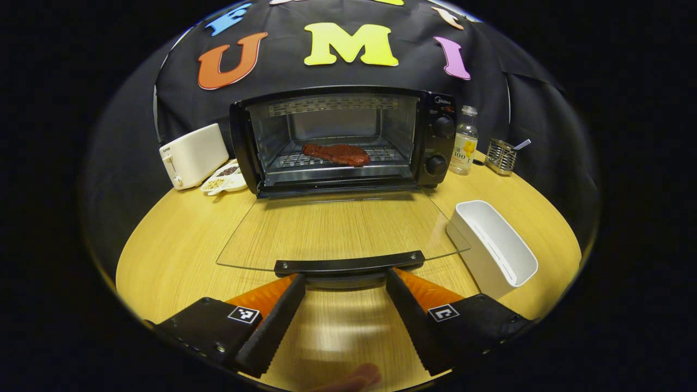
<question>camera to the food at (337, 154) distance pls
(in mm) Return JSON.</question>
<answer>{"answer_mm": 284}</answer>
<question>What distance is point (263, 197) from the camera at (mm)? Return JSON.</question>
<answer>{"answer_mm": 267}</answer>
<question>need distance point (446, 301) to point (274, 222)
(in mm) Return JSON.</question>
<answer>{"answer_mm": 234}</answer>
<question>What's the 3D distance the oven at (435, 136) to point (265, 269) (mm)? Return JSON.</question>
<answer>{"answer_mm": 297}</answer>
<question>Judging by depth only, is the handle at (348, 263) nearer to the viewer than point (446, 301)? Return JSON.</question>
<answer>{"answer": false}</answer>
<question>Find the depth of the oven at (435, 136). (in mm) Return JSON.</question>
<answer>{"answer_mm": 213}</answer>
